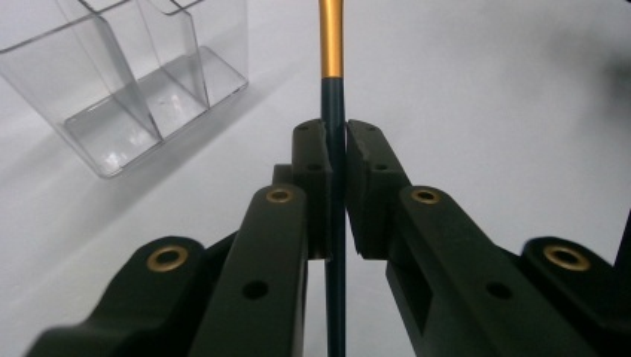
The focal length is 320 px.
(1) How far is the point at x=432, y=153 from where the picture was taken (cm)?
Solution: It's roughly 25.2 centimetres from the lens.
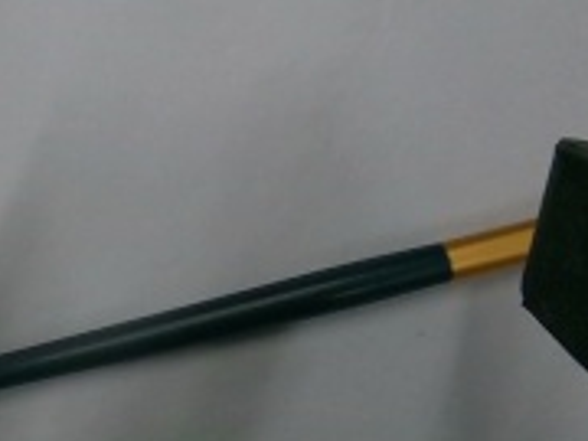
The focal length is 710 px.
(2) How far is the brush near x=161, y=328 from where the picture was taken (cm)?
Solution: It's roughly 12.6 centimetres from the lens.
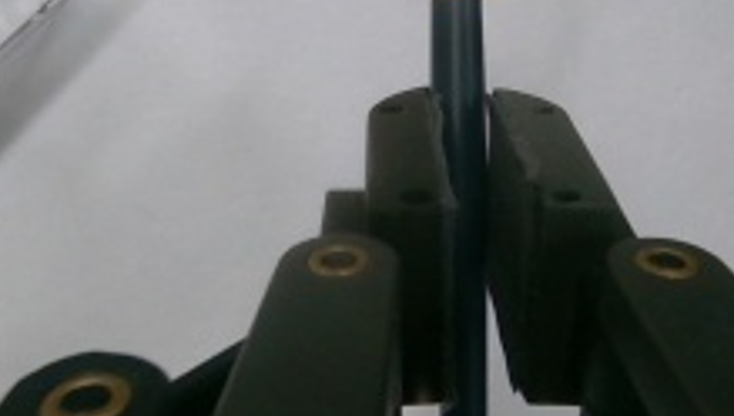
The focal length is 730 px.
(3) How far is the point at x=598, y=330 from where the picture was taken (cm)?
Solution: It's roughly 8.0 centimetres from the lens.
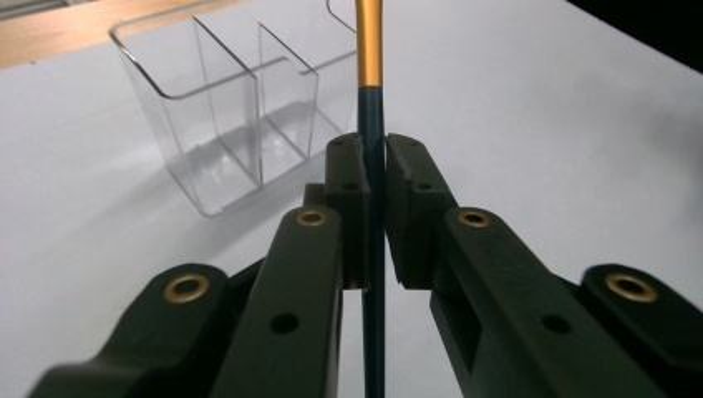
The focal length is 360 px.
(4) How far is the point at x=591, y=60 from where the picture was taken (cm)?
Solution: It's roughly 43.2 centimetres from the lens.
